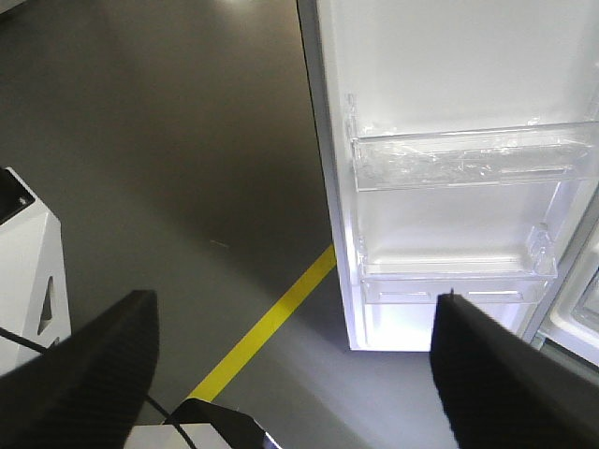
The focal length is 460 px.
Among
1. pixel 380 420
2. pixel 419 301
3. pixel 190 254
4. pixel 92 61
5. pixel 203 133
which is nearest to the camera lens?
pixel 419 301

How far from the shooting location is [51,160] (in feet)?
6.264

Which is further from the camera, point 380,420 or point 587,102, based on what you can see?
point 380,420

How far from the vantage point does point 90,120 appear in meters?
2.050

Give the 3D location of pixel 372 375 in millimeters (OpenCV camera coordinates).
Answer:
(170, 384, 1087)

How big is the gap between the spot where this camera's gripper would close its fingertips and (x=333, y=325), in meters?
1.098

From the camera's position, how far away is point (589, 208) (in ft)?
2.046

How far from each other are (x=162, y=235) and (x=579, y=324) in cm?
115.8

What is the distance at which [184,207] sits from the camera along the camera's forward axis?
5.131ft

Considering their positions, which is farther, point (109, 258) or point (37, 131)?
point (37, 131)

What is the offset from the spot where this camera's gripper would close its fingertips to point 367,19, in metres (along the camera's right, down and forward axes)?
(0.067, -0.220, 0.338)

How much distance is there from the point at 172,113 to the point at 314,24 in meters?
1.615

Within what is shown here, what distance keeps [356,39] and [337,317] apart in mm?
855

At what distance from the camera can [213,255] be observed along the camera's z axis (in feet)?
4.600

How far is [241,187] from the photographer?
1571 millimetres

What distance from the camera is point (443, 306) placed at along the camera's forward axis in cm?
10.8

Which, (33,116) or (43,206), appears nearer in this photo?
(43,206)

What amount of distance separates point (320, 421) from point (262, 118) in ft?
3.769

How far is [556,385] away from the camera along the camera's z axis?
8.2 centimetres

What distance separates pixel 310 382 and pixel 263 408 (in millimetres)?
123

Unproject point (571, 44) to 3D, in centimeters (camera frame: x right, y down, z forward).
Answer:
(27.6, -17.0, 47.3)

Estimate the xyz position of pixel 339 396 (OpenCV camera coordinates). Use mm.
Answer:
(92, 425, 1070)

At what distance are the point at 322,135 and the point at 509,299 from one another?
43.4 centimetres

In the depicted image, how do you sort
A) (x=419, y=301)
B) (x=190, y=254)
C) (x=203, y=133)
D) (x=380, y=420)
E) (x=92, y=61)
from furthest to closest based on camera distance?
1. (x=92, y=61)
2. (x=203, y=133)
3. (x=190, y=254)
4. (x=380, y=420)
5. (x=419, y=301)

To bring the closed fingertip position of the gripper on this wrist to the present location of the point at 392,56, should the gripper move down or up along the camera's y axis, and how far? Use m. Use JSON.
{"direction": "up", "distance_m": 0.194}

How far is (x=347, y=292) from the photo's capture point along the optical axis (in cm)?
82.3

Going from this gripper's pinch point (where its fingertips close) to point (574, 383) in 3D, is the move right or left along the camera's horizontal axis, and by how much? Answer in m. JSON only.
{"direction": "right", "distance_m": 0.047}
